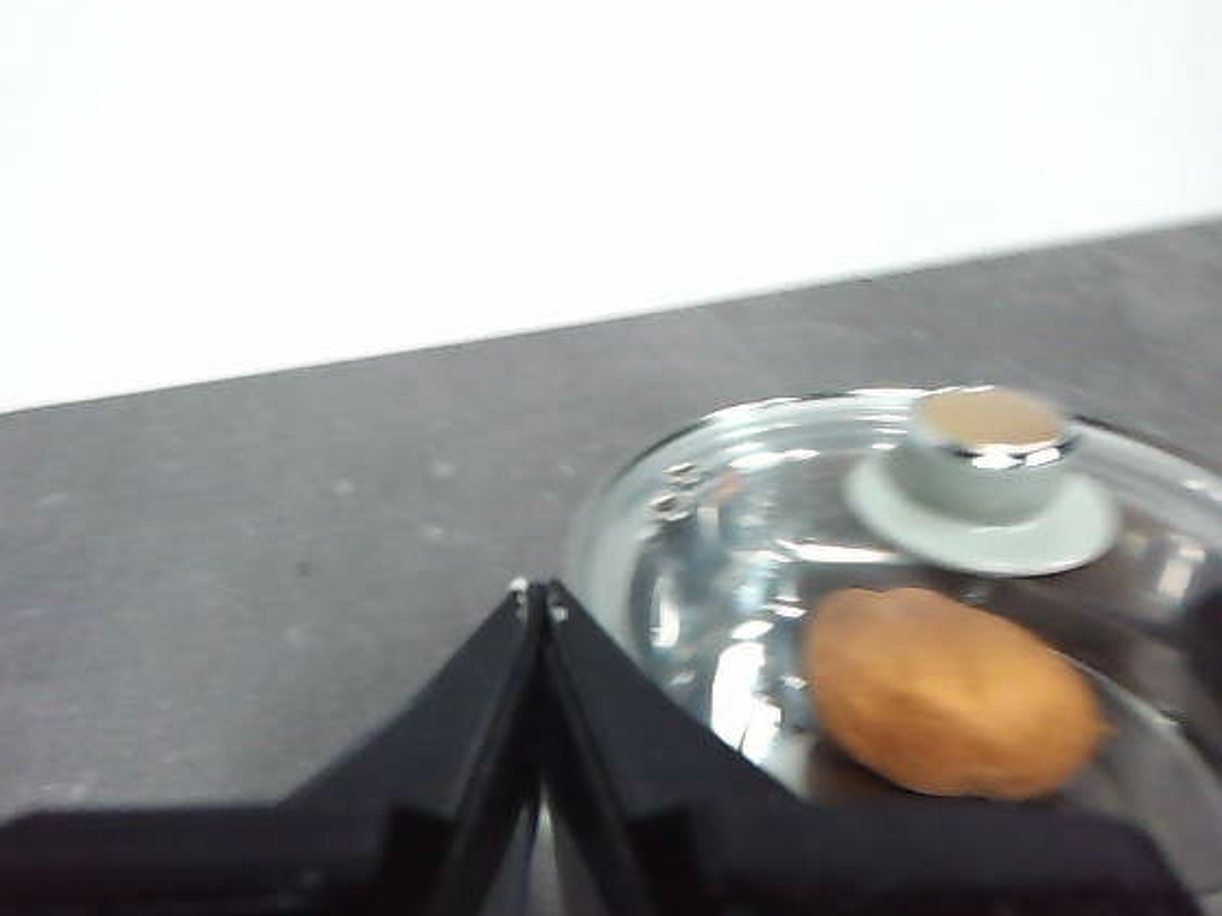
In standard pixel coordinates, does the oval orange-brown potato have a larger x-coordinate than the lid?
Yes
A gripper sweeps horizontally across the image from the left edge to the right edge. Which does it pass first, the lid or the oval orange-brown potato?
The lid
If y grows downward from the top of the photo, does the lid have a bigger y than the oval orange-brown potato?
No
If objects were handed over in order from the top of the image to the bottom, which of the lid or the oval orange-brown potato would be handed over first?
The lid
